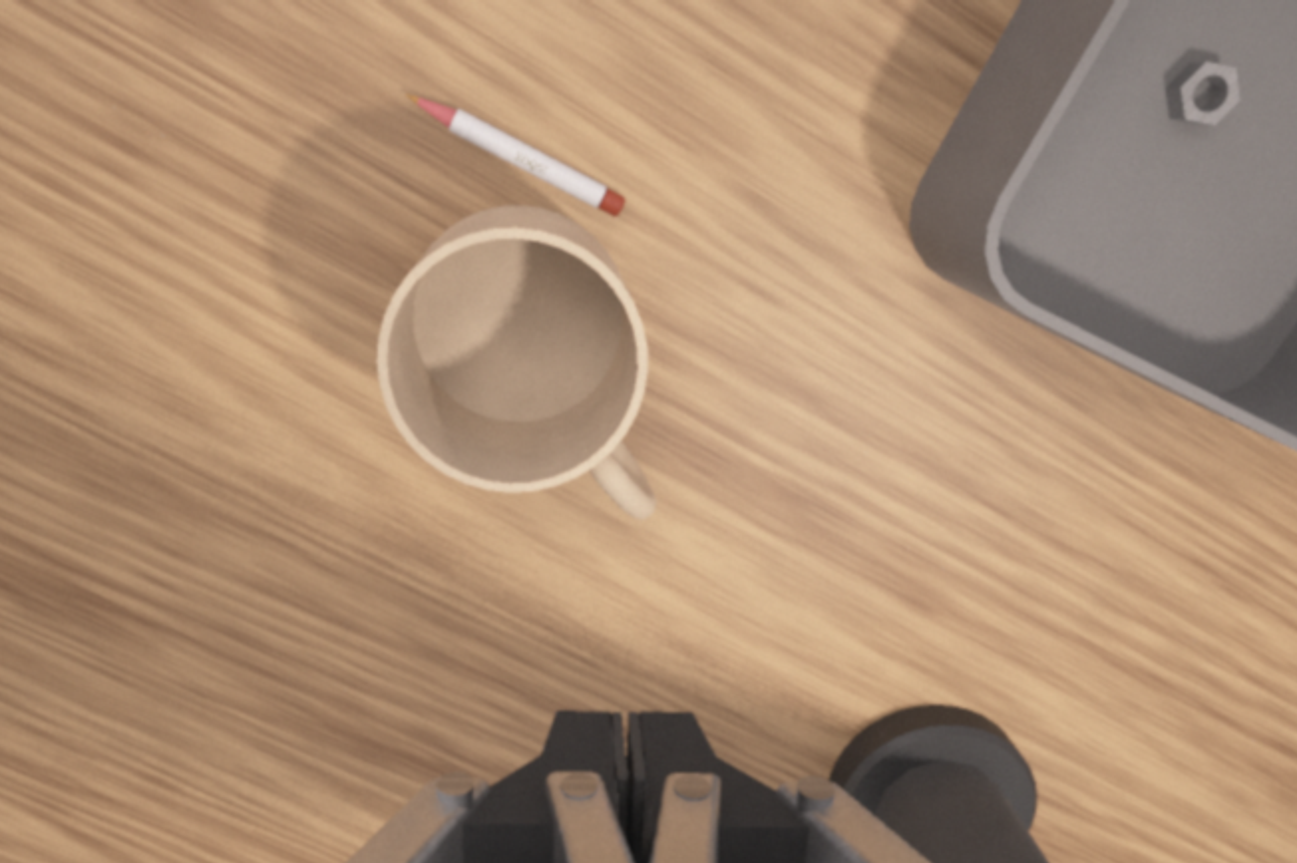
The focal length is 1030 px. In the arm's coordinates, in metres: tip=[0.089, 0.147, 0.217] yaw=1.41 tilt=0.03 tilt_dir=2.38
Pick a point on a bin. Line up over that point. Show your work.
Bin: at (1194, 213)
Going straight down, the gripper lands at: (571, 356)
Error right in the picture ≈ 0.233 m
Error up in the picture ≈ 0.057 m
Picture right, in the arm's axes = (cos(yaw), sin(yaw)) = (cos(1.41), sin(1.41)) = (0.160, 0.987)
Picture up, in the arm's axes = (-sin(yaw), cos(yaw)) = (-0.987, 0.160)
Move = error right × picture right + error up × picture up = 0.233 × (0.160, 0.987) + 0.057 × (-0.987, 0.160) = (-0.019, 0.239) m
New position = tip + move = (0.089, 0.147) + (-0.019, 0.239) = (0.070, 0.386) m
Distance to move = √((-0.019)² + 0.239²) = 0.240 m
Already lined up (within 0.02 m)? 0.240 ≥ 0.02, so no
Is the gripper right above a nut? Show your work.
Nut: at (1218, 96)
Going straight down, the gripper lands at: (571, 356)
Error right in the picture ≈ 0.229 m
Error up in the picture ≈ 0.098 m
Picture right, in the arm's axes = (cos(yaw), sin(yaw)) = (cos(1.41), sin(1.41)) = (0.160, 0.987)
Picture up, in the arm's axes = (-sin(yaw), cos(yaw)) = (-0.987, 0.160)
Move = error right × picture right + error up × picture up = 0.229 × (0.160, 0.987) + 0.098 × (-0.987, 0.160) = (-0.060, 0.242) m
New position = tip + move = (0.089, 0.147) + (-0.060, 0.242) = (0.029, 0.389) m
Distance to move = √((-0.060)² + 0.242²) = 0.249 m
Lined up (within 0.02 m)? 0.249 ≥ 0.02, so no
